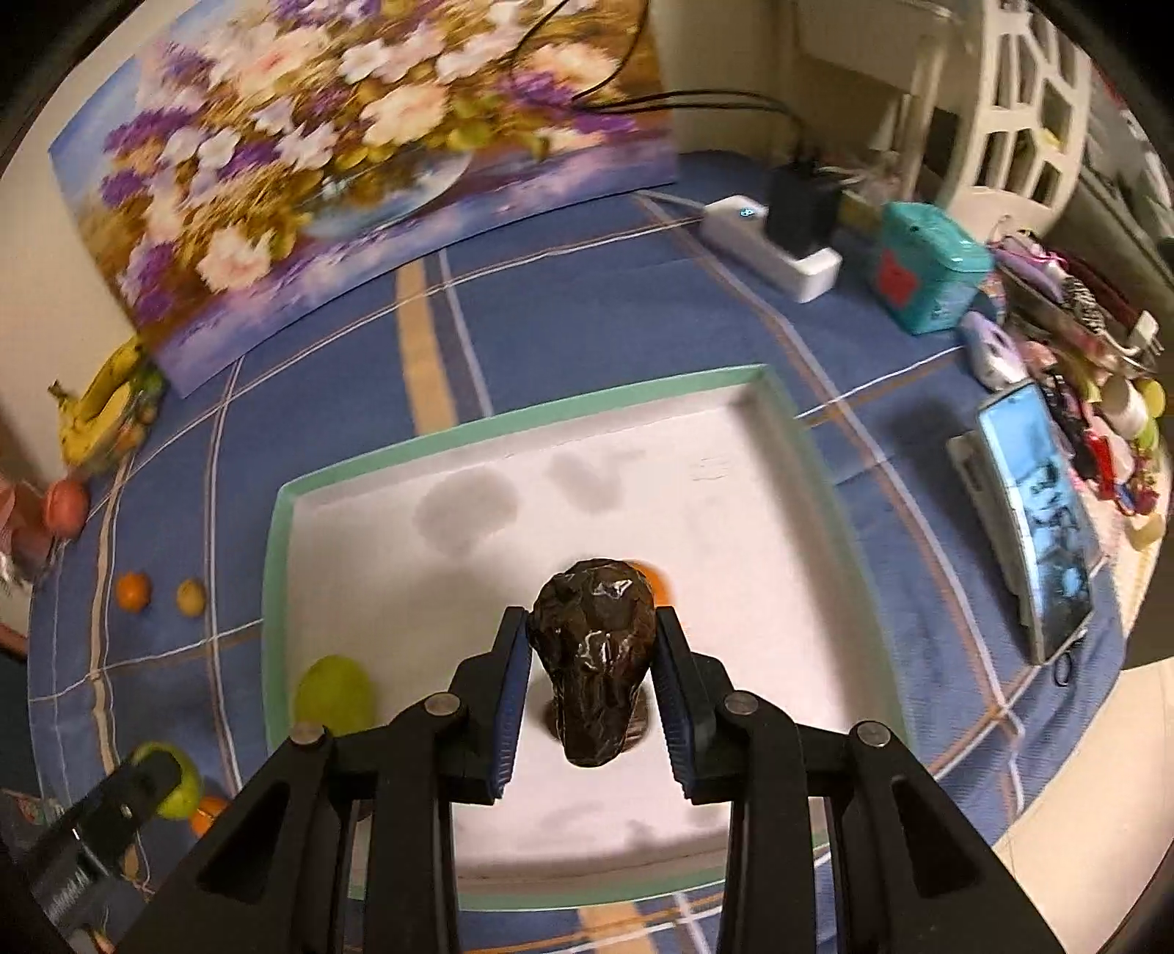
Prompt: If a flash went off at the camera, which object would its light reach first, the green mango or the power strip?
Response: the green mango

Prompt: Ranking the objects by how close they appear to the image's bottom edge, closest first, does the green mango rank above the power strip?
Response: yes

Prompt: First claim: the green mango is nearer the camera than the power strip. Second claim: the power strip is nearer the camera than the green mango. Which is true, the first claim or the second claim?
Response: the first claim

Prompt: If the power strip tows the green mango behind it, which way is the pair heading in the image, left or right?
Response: right

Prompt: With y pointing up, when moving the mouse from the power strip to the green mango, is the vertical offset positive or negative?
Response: negative

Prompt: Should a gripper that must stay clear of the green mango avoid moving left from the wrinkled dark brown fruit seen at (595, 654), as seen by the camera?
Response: yes

